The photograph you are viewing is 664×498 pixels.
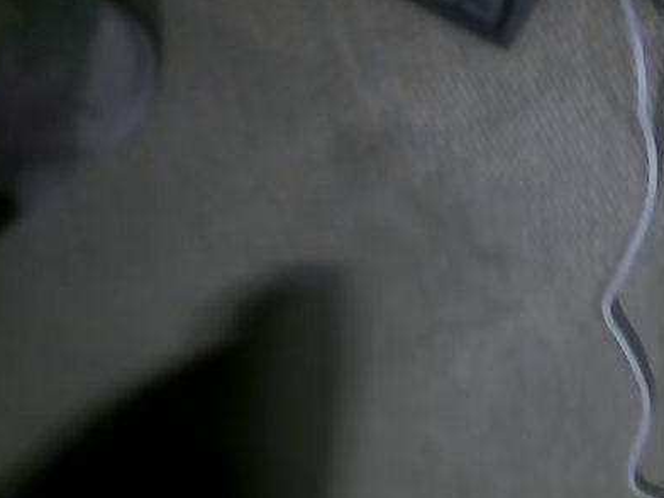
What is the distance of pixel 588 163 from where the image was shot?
73.7 centimetres

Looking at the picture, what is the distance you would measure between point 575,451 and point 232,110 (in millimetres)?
454

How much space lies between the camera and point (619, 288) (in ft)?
2.575

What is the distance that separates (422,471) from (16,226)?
0.452 meters

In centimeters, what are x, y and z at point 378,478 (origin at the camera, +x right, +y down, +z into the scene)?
(4.9, 24.6, 98.6)

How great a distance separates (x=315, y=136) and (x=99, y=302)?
303mm

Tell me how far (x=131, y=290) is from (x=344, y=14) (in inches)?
14.11

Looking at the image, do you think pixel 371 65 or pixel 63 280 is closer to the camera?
pixel 371 65

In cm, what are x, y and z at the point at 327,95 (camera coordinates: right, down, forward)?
(0.1, -12.1, 77.8)

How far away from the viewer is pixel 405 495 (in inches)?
38.86

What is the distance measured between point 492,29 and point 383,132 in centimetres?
14.6

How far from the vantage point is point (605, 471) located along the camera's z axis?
35.16 inches

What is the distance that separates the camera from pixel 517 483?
93.4 cm

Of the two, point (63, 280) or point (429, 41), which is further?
point (63, 280)

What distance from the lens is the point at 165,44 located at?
2.619ft

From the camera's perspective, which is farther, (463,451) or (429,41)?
(463,451)

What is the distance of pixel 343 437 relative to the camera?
0.966 metres

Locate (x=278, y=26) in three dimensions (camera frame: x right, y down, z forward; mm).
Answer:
(-35, -169, 760)

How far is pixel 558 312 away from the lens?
815 mm

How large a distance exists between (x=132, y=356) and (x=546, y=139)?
1.596 ft

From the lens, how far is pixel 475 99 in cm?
74.1
